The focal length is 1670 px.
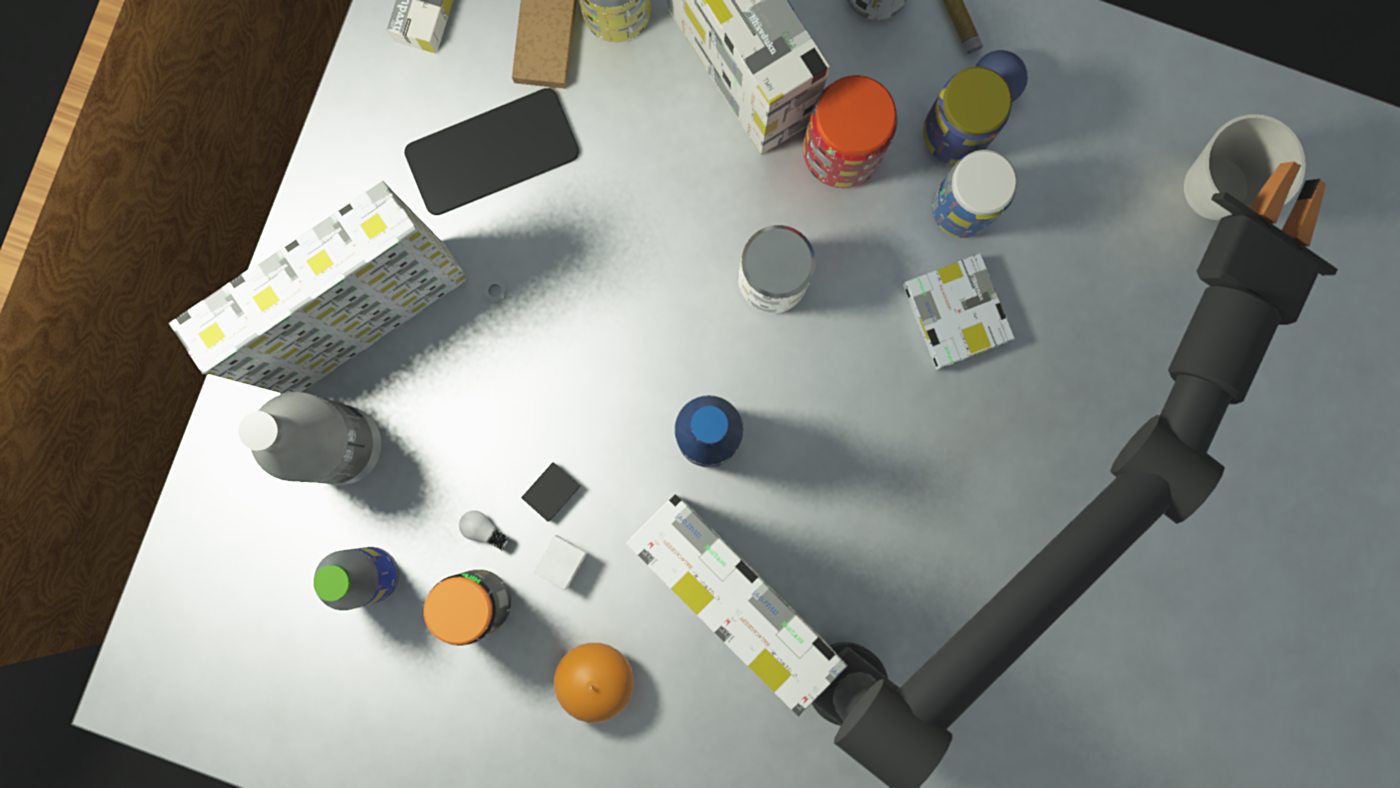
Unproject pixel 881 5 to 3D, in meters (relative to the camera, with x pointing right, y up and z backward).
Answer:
(0.170, 0.363, -1.560)

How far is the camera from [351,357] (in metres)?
1.586

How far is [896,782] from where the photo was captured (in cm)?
116.7

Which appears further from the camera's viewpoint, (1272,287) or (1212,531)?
(1212,531)

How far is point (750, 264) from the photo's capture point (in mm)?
1474

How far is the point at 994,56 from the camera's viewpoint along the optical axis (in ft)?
5.132

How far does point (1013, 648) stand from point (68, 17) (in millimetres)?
1852

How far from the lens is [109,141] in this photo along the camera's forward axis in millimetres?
1534

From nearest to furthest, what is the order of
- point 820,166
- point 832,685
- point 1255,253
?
point 1255,253 → point 832,685 → point 820,166

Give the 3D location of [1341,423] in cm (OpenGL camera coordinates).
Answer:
(61.0, -2.8, -158.7)

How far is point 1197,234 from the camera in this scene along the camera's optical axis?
1599 mm

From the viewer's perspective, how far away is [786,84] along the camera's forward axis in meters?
1.398

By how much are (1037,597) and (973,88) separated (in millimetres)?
495

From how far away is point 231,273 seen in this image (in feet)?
6.583

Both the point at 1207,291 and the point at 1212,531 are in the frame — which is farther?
the point at 1212,531

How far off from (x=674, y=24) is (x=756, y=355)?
1.085ft

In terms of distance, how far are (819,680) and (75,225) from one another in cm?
79.9
